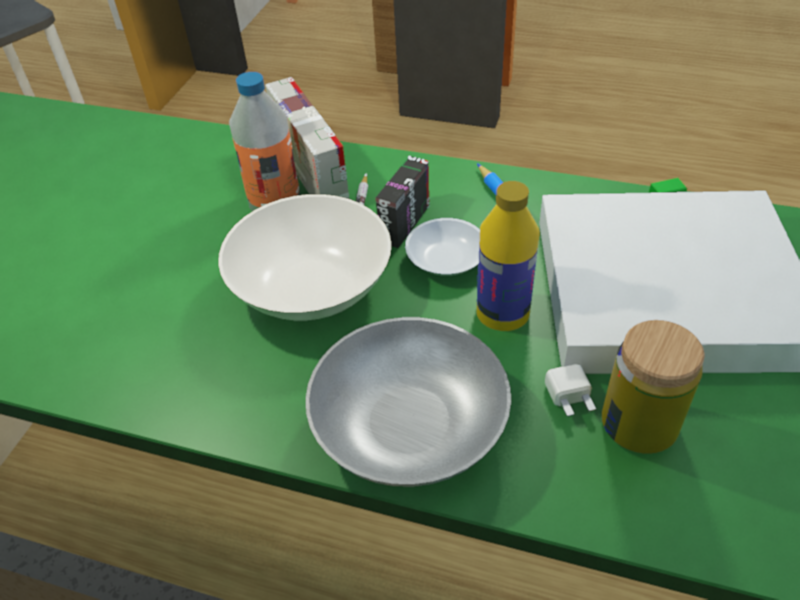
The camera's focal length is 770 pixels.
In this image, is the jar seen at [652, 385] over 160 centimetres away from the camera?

Nope

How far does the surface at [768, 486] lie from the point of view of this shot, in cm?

68

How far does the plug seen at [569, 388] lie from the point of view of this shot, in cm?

73

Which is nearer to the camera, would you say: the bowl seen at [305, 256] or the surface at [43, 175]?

bowl seen at [305, 256]

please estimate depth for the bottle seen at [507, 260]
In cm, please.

74

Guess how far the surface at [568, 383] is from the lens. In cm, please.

73

